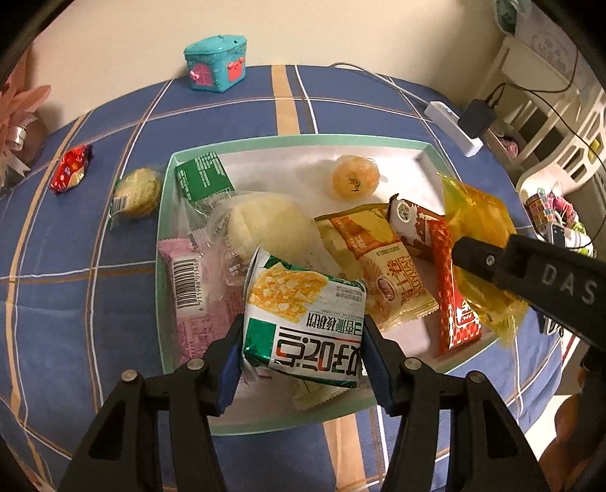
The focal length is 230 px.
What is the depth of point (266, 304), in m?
0.100
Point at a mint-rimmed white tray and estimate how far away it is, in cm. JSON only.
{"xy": [162, 277], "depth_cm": 14.1}
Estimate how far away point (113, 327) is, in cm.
14.4
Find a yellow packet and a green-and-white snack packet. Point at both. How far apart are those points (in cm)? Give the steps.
Yellow packet: pixel (477, 216), depth: about 11.0 cm
Green-and-white snack packet: pixel (303, 322), depth: about 9.9 cm
Offset across the image: about 11.9 cm
Depth offset = 11.0 - 9.9 = 1.1 cm
Distance = sqrt(offset across the image^2 + depth offset^2) = sqrt(11.9^2 + 1.1^2) = 12.0 cm
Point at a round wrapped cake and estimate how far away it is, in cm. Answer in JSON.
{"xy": [136, 189], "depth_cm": 17.4}
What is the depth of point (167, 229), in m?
0.163
